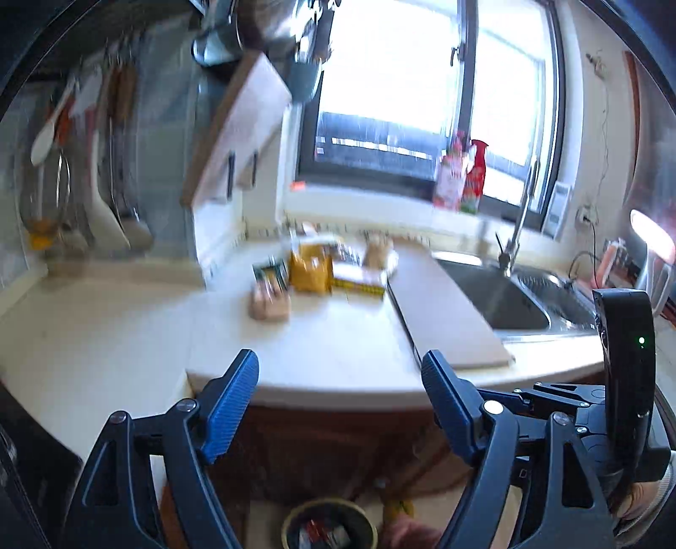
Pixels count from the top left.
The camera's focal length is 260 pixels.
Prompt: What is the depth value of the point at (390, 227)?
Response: It's roughly 745 mm from the lens.

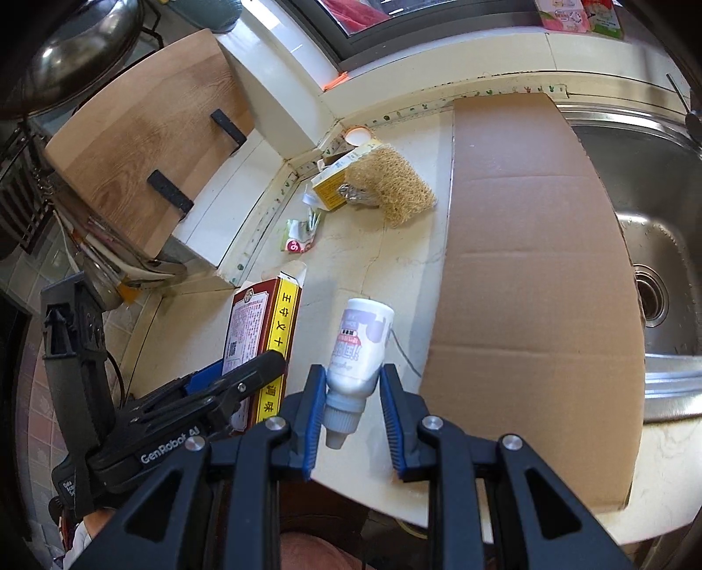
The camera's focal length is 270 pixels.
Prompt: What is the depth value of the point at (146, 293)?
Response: It's roughly 649 mm from the lens.

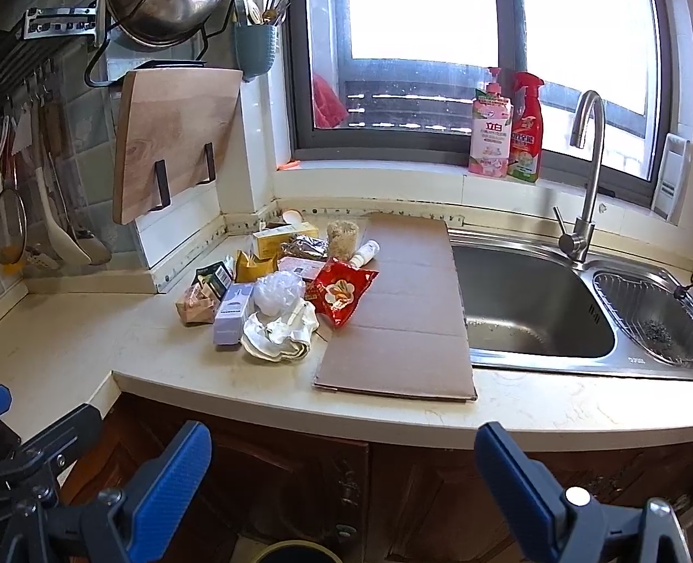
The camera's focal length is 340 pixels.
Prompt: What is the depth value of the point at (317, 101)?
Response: It's roughly 818 mm from the lens.

